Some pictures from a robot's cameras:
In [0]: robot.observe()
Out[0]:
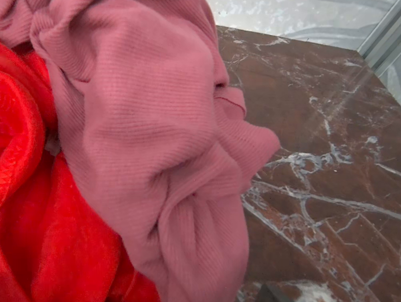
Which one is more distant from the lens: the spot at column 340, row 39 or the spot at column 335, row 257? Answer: the spot at column 340, row 39
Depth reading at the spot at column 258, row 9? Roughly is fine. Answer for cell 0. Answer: 44 cm
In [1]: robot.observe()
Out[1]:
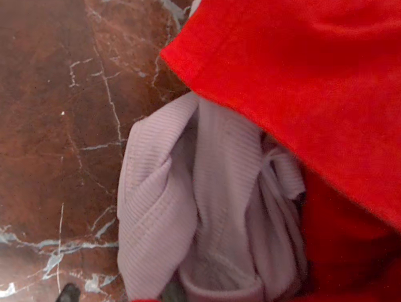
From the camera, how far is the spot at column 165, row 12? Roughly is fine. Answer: 14 cm
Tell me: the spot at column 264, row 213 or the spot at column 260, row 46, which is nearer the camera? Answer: the spot at column 260, row 46
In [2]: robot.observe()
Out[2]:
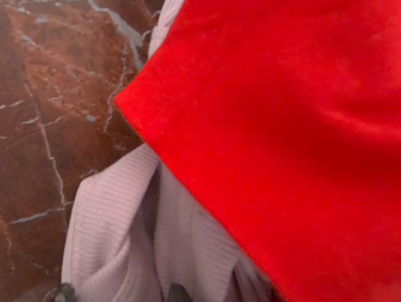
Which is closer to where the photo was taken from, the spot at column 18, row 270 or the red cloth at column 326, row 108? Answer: the red cloth at column 326, row 108
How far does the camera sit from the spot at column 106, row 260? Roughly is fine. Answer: 9 cm
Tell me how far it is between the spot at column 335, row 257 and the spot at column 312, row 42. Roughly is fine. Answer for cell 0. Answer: 35 cm
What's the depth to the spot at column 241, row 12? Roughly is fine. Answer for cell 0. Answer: 44 cm
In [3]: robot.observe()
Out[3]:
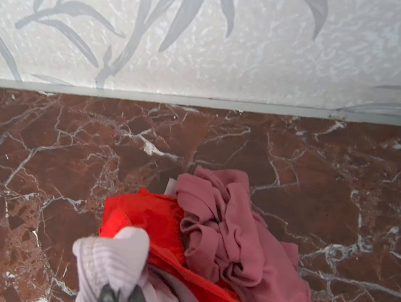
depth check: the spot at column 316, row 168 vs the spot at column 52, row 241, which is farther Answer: the spot at column 316, row 168
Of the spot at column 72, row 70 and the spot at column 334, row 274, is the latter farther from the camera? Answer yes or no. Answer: no
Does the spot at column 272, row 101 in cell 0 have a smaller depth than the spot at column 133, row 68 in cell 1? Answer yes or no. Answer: no
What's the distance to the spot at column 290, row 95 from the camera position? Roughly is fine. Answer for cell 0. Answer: 34 cm
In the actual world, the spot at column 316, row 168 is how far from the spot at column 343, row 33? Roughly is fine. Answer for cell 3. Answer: 20 cm
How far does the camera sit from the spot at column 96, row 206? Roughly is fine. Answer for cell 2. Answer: 9 cm
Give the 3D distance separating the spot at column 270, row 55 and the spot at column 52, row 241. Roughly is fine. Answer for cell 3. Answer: 47 cm
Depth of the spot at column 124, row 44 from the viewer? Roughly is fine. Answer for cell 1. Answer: 13 cm
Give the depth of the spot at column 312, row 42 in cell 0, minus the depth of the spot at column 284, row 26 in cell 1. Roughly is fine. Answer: 39 cm
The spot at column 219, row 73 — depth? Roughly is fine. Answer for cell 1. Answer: 11 cm
